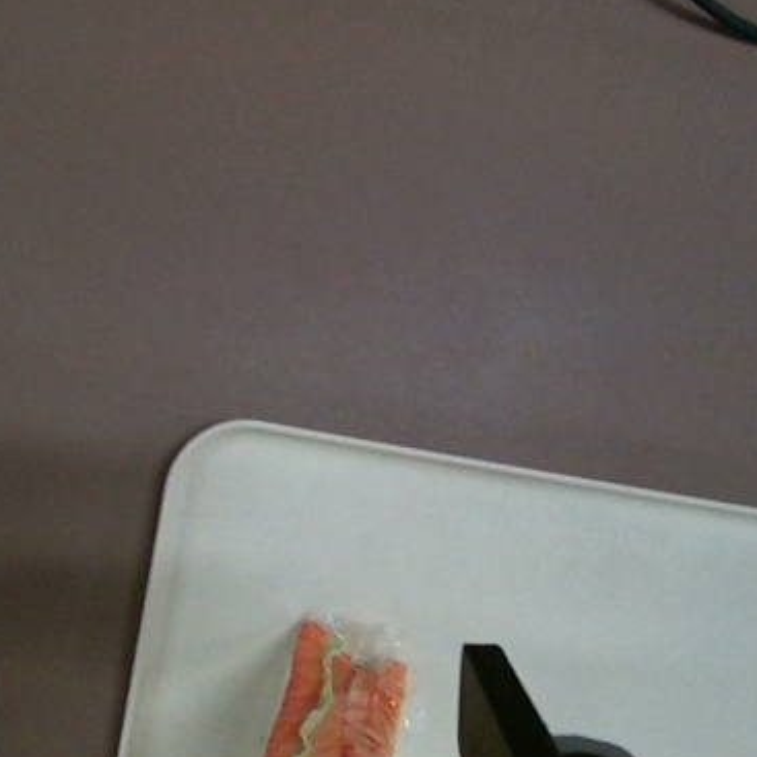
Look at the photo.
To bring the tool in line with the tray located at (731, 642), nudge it right.
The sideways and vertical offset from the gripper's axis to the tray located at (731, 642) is 22.1 centimetres right and 9.6 centimetres down.
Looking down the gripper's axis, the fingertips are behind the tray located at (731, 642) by 19.8 centimetres.
